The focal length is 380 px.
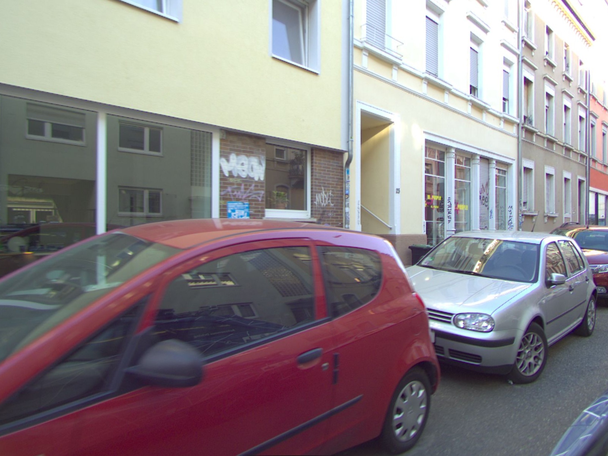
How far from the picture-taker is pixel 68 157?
9.31 meters

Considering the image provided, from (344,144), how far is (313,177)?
0.98 m

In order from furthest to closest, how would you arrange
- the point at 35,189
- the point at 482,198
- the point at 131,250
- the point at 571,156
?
the point at 571,156 → the point at 482,198 → the point at 35,189 → the point at 131,250

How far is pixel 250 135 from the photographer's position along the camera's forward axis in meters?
6.32

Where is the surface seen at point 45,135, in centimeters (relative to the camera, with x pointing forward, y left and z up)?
(756, 531, 183)

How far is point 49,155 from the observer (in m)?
9.04

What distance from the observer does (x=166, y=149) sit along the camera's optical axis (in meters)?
9.18

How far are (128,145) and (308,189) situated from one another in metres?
4.44

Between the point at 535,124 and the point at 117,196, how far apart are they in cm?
1530

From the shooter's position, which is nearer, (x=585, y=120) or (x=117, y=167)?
(x=117, y=167)

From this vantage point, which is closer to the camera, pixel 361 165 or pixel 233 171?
pixel 233 171

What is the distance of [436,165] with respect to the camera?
13.8 m

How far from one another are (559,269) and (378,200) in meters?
5.15

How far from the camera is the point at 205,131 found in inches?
240

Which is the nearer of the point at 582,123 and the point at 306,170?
the point at 306,170

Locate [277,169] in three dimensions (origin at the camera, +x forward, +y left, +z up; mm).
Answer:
(9477, 679, 1423)

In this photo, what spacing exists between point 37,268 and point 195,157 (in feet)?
15.8

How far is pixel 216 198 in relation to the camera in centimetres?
594

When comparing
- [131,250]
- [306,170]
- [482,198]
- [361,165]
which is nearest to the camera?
[131,250]

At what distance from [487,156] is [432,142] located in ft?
11.3

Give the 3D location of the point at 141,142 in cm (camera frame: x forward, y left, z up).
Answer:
(825, 361, 183)

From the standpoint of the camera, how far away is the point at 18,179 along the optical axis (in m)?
8.64

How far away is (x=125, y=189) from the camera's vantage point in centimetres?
1021
